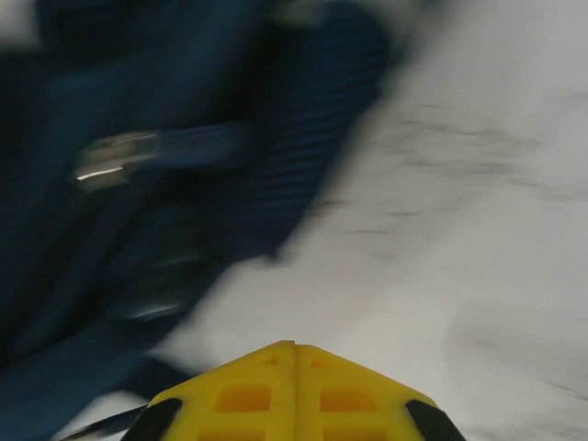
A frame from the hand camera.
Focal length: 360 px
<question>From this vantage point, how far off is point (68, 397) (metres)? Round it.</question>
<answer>Point (68, 397) lies at roughly 0.14m from the camera.</answer>
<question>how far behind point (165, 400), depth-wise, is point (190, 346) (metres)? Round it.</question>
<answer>Relative to point (165, 400), point (190, 346) is further back by 0.12m.</answer>
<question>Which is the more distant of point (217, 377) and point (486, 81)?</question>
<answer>Comparing point (486, 81) and point (217, 377), the more distant object is point (486, 81).</answer>
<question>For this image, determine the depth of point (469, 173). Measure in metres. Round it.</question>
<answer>Measured from the camera, point (469, 173) is 0.15m away.</answer>
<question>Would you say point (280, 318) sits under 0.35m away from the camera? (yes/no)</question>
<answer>Yes</answer>
